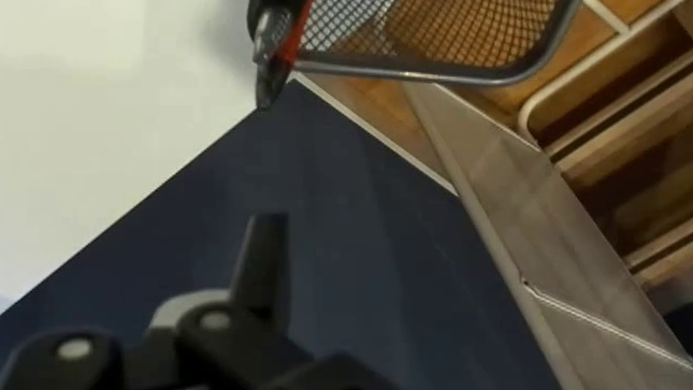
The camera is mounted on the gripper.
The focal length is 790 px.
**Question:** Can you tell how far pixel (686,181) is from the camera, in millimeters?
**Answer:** ~1660 mm

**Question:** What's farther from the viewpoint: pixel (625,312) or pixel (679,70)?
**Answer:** pixel (679,70)

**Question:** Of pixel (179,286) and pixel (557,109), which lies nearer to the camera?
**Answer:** pixel (179,286)

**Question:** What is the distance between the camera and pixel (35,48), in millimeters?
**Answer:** ~349 mm

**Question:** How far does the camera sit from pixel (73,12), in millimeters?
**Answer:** ~337 mm

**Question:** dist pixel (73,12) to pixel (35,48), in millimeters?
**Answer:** ~27 mm

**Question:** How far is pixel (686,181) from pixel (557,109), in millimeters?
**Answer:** ~416 mm

